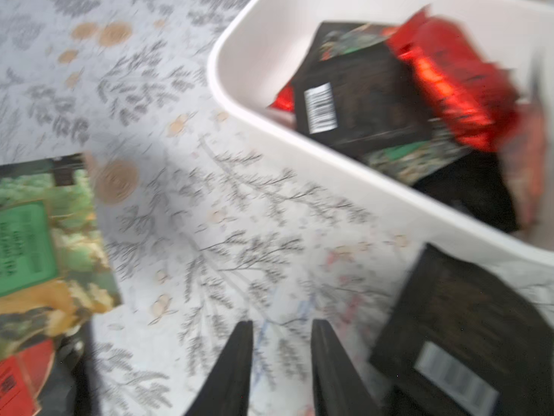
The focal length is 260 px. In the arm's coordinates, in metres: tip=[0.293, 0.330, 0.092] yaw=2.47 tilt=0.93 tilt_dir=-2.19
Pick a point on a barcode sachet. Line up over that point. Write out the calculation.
Barcode sachet: pixel (440, 367)
Going straight down, the gripper lands at: (291, 331)
Error right in the image ≈ 0.081 m
Error up in the image ≈ -0.016 m
Image right, in the arm's axes = (cos(yaw), sin(yaw)) = (cos(2.47), sin(2.47)) = (-0.783, 0.622)
Image up, in the arm's axes = (-sin(yaw), cos(yaw)) = (-0.622, -0.783)
Move = error right · image right + error up · image up = 0.081 · (-0.783, 0.622) + (-0.016) · (-0.622, -0.783) = (-0.053, 0.063) m
New position = tip + move = (0.293, 0.330) + (-0.053, 0.063) = (0.240, 0.393) m
Length of the move = √((-0.053)² + 0.063²) = 0.082 m
Lined up before moving (within 0.02 m)? 0.082 ≥ 0.02, so no
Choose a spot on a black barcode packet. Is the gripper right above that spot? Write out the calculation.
Black barcode packet: pixel (463, 348)
Going straight down, the gripper lands at: (291, 331)
Error right in the image ≈ 0.097 m
Error up in the image ≈ -0.007 m
Image right, in the arm's axes = (cos(yaw), sin(yaw)) = (cos(2.47), sin(2.47)) = (-0.783, 0.622)
Image up, in the arm's axes = (-sin(yaw), cos(yaw)) = (-0.622, -0.783)
Move = error right · image right + error up · image up = 0.097 · (-0.783, 0.622) + (-0.007) · (-0.622, -0.783) = (-0.072, 0.066) m
New position = tip + move = (0.293, 0.330) + (-0.072, 0.066) = (0.221, 0.396) m
Length of the move = √((-0.072)² + 0.066²) = 0.098 m
Lined up (within 0.02 m)? 0.098 ≥ 0.02, so no
